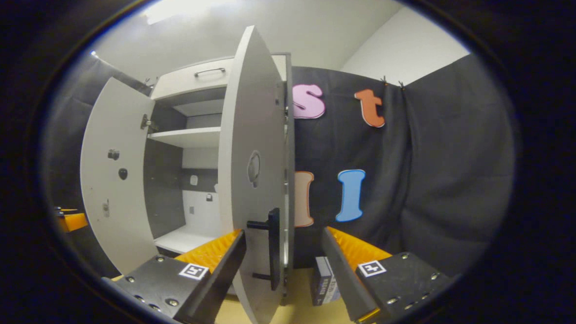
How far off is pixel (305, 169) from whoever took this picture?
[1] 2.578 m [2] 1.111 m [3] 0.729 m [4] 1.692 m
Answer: 3
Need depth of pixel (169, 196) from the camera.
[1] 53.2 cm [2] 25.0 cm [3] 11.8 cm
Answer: 1
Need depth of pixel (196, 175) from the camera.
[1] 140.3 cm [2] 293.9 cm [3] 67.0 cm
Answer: 3
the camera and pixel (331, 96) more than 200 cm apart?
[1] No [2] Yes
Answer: 1
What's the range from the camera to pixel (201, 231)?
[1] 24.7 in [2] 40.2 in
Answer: 1
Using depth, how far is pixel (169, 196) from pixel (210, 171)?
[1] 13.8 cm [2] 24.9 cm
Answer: 2
